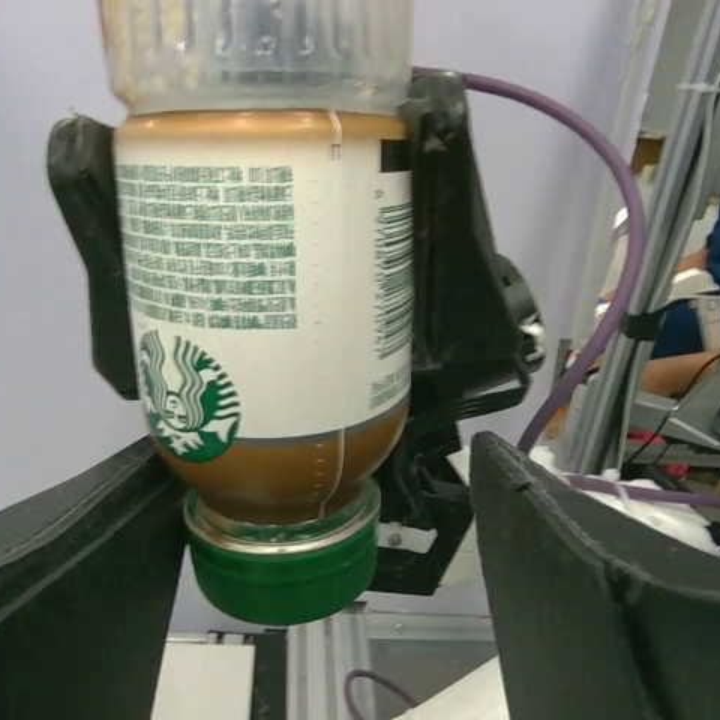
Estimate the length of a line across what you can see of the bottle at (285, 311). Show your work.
Physical span: about 4.8 cm
Edge pixels: (131, 313), (411, 311)
Span in the image = sqrt((411 - 131)^2 + (313 - 311)^2) = 280 px
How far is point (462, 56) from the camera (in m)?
0.582
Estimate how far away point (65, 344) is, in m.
0.616
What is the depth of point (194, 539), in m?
0.127
